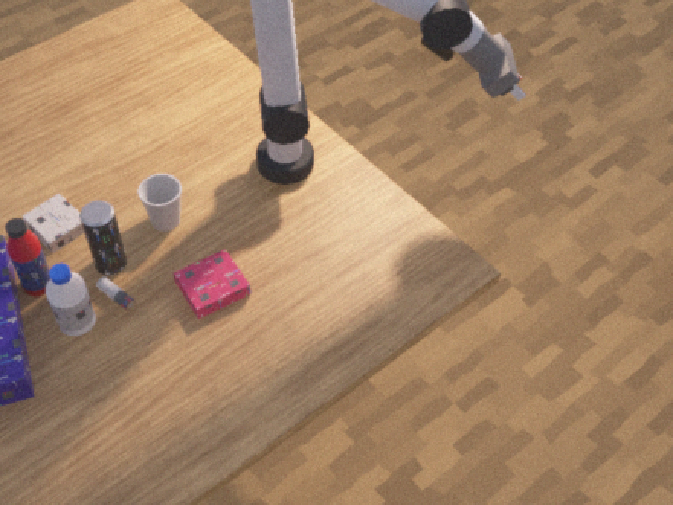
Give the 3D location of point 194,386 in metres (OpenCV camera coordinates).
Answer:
(-0.213, 0.201, 1.336)

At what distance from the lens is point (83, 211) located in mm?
1365

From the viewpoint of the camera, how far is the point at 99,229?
1.360 metres

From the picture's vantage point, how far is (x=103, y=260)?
1419 mm

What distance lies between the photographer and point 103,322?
4.596 ft

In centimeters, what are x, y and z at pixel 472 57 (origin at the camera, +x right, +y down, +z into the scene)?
(21.9, -31.5, 144.2)

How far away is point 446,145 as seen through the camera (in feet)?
9.527

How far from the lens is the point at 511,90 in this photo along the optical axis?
59.57 inches

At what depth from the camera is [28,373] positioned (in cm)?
131.5

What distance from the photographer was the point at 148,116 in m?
1.687

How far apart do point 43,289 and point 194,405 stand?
325 millimetres

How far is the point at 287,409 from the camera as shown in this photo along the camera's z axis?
1.318 meters

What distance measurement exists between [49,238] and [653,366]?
166.3 centimetres

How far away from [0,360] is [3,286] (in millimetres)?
136

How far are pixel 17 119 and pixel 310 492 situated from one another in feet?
3.639

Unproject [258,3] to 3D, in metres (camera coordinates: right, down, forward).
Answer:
(-0.115, -0.367, 1.309)
